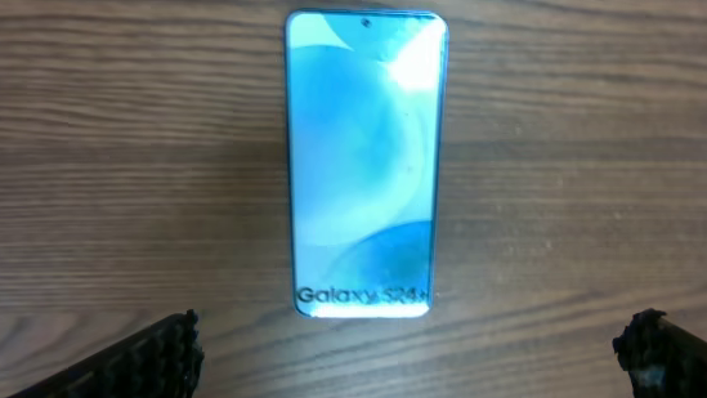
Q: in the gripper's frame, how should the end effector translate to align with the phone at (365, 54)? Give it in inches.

Slide 0.6 inches to the left and 1.7 inches up.

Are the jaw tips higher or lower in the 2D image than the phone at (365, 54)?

In the 2D image, the jaw tips appear lower than the phone at (365, 54).

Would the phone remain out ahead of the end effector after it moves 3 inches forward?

yes

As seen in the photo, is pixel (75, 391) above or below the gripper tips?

Pixel (75, 391) appears below the gripper tips in the photo.

